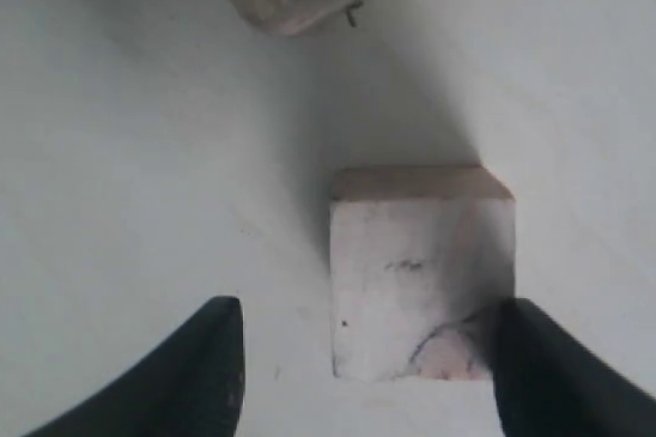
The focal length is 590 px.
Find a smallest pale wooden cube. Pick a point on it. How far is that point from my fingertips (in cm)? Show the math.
Where the fingertips would meet: at (365, 332), depth ≈ 12.0 cm
Smallest pale wooden cube: at (421, 272), depth ≈ 11.9 cm
Ahead = object depth − fingertip depth = 11.9 − 12.0 = -0.1 cm
Right of the fingertips ≈ 1.1 cm
Down from the fingertips ≈ -1.2 cm
Total distance = √(ahead² + right² + down²) = √((-0.1)² + 1.1² + (-1.2)²) = 1.6 cm
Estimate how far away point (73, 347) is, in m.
0.18
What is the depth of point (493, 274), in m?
0.12
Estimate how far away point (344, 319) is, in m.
0.12
